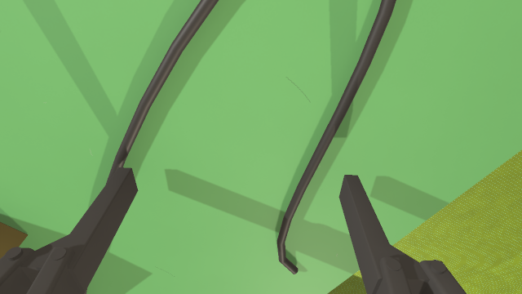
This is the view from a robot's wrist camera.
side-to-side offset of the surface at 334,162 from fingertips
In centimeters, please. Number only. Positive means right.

5

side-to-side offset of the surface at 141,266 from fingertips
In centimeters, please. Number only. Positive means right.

-7

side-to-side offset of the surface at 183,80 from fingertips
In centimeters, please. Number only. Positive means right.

-2

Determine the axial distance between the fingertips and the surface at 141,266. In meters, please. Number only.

0.01

